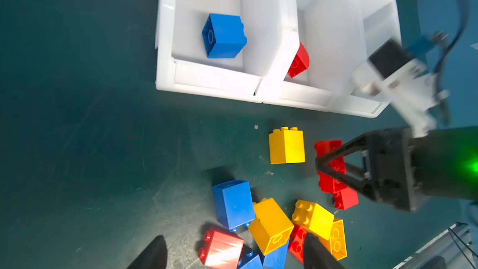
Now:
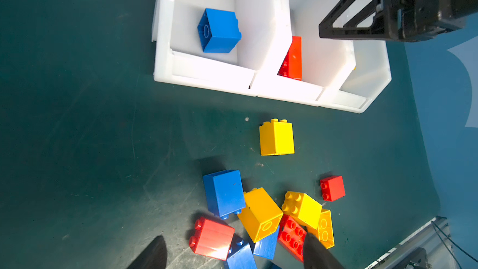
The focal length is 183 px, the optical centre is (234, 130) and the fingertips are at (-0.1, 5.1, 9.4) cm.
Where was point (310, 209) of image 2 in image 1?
[321, 220]
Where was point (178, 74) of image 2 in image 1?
[181, 82]
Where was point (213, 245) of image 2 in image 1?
[222, 257]
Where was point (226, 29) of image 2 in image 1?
[230, 35]
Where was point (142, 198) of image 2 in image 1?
[152, 210]
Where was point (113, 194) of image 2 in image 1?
[124, 206]
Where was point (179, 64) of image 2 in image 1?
[182, 72]
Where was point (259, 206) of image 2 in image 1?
[269, 219]
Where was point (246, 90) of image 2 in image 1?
[251, 97]
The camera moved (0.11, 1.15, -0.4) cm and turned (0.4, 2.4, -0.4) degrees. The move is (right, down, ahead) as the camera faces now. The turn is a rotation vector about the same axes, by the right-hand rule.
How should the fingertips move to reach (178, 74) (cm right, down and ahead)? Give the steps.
Same point in image 1: (181, 82)
Lens distortion: small
With the camera's turn undone = (181, 82) rotated by (-0.4, -2.4, 0.4) degrees = (173, 82)
Parallax in y = 82 - 74 = 8 px, too small to triangulate
Depth by eye ≈ 17.8 cm
Right of the camera ≈ -5.5 cm
Down from the camera ≈ -5.1 cm
Offset = (right, down, depth) - fingertips = (-5.5, -5.1, 17.8) - (-0.1, 5.1, 9.4) = (-5.4, -10.2, 8.4) cm
Would the fingertips close on that exact spot? no
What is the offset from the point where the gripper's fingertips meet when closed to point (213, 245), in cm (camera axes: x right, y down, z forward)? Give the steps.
Same point in image 1: (222, 257)
Lens distortion: small
With the camera's turn undone = (222, 257) rotated by (-0.4, -2.4, 0.4) degrees = (213, 259)
Parallax in y = 259 - 245 = 14 px
Pixels from centre = 259 - 130 = 129 px
Depth = (focal length × move down - pixels from centre × move ahead) / parallax = (183 × 1.15 - 129 × (-0.4)) / 14 = (210.45 - (-51.6)) / 14 = 262.05 / 14 = 18.7 cm
Right of the camera ≈ -2.2 cm
Down from the camera ≈ 10.9 cm
Offset = (right, down, depth) - fingertips = (-2.2, 10.9, 18.7) - (-0.1, 5.1, 9.4) = (-2.1, 5.8, 9.3) cm
Would the fingertips close on that exact spot? no
